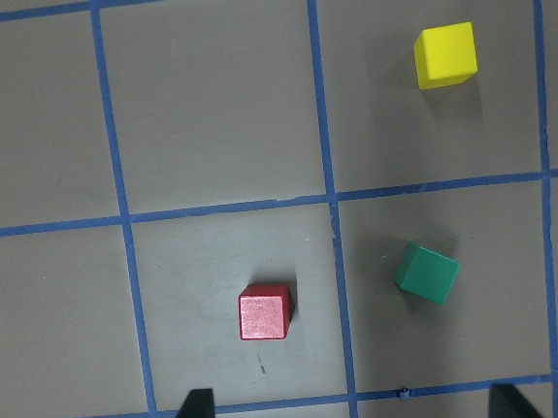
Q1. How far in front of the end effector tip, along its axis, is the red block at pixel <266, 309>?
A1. The red block at pixel <266, 309> lies ahead of the gripper tips, along the gripper axis, by 306 mm.

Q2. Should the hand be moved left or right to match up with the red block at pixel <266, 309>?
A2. To bring the tool in line with the red block at pixel <266, 309>, nudge it left.

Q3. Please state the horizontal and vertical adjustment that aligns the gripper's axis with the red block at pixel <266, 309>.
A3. The in-plane displacement from the gripper axis to the red block at pixel <266, 309> amounts to 64 mm to the left and 56 mm down.

